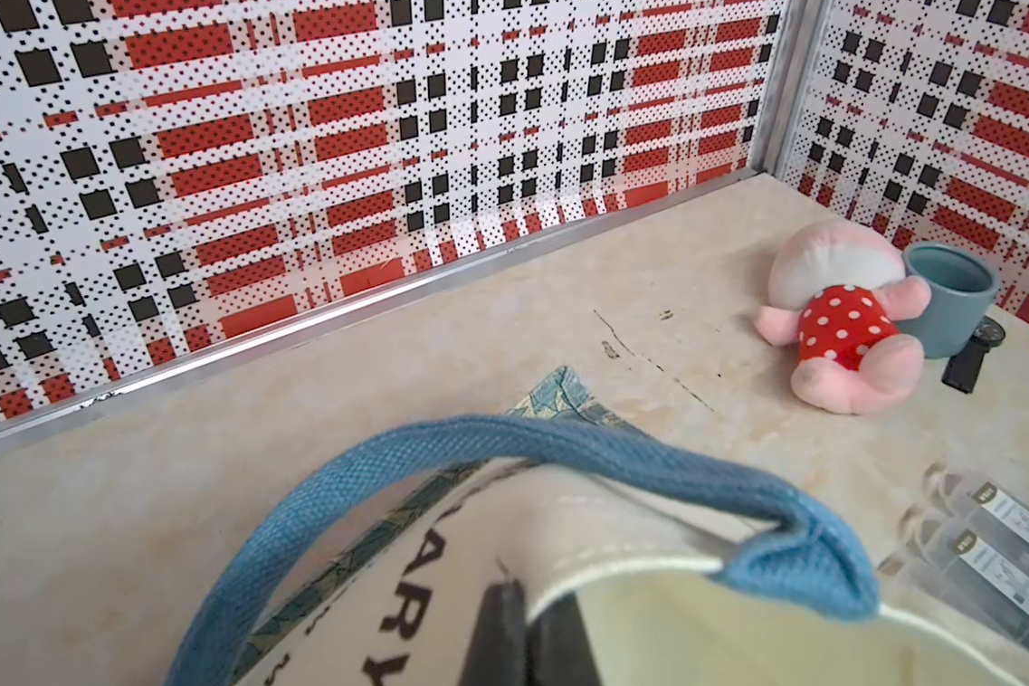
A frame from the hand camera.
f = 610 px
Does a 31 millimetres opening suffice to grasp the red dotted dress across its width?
no
